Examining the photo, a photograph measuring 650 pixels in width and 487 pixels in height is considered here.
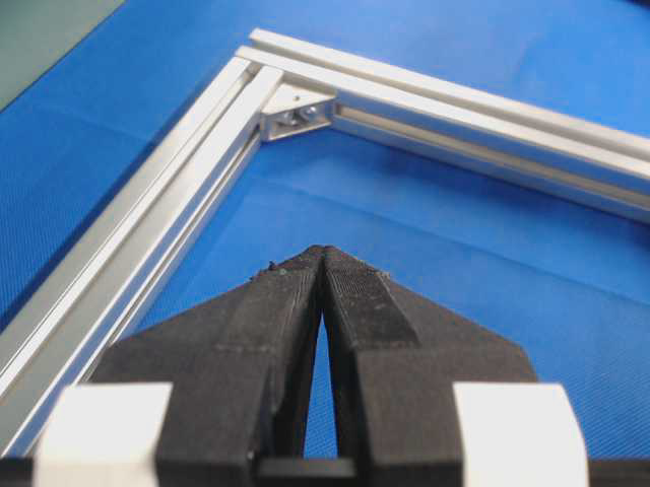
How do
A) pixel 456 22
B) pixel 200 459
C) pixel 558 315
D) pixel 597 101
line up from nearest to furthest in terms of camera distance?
pixel 200 459, pixel 558 315, pixel 597 101, pixel 456 22

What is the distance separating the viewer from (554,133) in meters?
0.316

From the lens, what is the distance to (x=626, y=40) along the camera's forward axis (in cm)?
42.4

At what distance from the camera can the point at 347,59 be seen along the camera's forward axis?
340 millimetres

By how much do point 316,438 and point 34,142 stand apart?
20.9 cm

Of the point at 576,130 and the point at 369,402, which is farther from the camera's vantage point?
the point at 576,130

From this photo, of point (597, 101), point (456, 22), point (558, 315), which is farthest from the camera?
point (456, 22)

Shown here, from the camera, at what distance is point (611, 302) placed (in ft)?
0.928

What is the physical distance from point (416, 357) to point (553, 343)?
0.213 metres

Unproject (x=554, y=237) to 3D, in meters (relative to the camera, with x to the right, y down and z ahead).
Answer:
(0.114, -0.001, 0.305)

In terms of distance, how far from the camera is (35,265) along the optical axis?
10.90 inches

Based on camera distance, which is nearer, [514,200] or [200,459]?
[200,459]

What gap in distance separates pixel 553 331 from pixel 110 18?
1.040 ft

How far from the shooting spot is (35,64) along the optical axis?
36.6 cm

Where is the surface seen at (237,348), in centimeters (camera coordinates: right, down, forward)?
(-0.9, 1.3, 7.9)

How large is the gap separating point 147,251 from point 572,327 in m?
0.179

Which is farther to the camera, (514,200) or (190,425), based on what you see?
(514,200)

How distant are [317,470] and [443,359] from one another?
0.063 feet

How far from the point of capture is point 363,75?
0.336 metres

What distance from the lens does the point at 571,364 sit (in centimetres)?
26.2

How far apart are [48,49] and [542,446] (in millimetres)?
382

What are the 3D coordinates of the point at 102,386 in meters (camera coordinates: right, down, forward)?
(-0.023, 0.016, 0.071)

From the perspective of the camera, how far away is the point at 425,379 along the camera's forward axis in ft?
0.238
